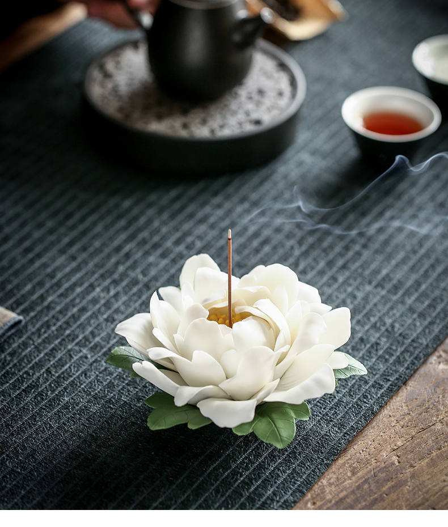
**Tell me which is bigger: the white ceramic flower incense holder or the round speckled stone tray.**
the round speckled stone tray

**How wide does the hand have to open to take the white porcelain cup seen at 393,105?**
6.6 cm

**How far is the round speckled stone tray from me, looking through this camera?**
62.8 cm

